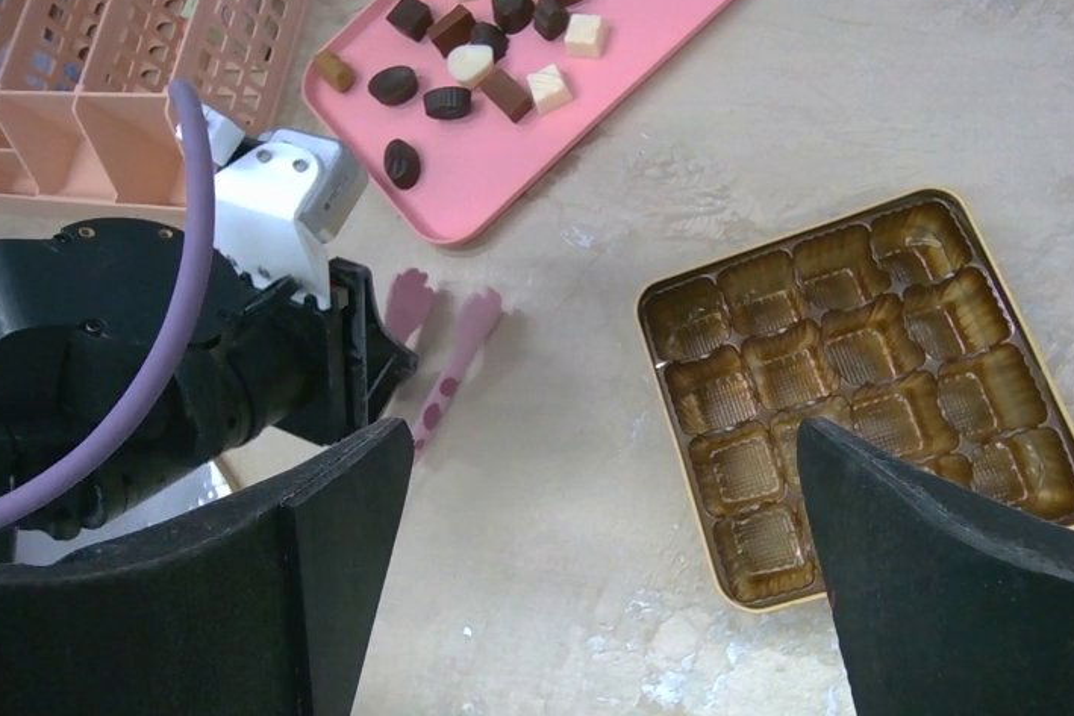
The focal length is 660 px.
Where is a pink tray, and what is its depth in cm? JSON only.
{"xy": [487, 156], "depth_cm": 46.9}
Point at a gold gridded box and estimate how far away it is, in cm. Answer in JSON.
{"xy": [853, 326], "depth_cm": 36.6}
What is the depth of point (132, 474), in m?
0.23
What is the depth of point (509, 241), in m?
0.45
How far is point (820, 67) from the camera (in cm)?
42.8
